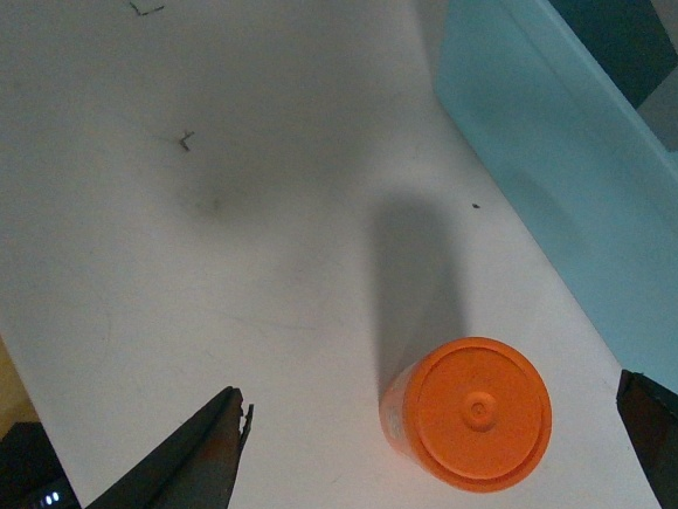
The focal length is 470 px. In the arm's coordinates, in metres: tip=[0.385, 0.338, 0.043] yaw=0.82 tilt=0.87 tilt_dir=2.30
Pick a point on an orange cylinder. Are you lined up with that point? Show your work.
Orange cylinder: pixel (465, 412)
Going straight down, the gripper lands at: (362, 420)
Gap right in the image: about 0.023 m
Gap up in the image: about -0.002 m
Image right, in the arm's axes = (cos(yaw), sin(yaw)) = (cos(0.82), sin(0.82)) = (0.682, 0.731)
Image up, in the arm's axes = (-sin(yaw), cos(yaw)) = (-0.731, 0.682)
Move = gap right * image right + gap up * image up = 0.023 * (0.682, 0.731) + (-0.002) * (-0.731, 0.682) = (0.017, 0.015) m
Goal = tip + move = (0.385, 0.338) + (0.017, 0.015) = (0.402, 0.353) m
Distance to move = sqrt(0.017^2 + 0.015^2) = 0.023 m
Lined up (within 0.02 m)? 0.023 >= 0.02, so no
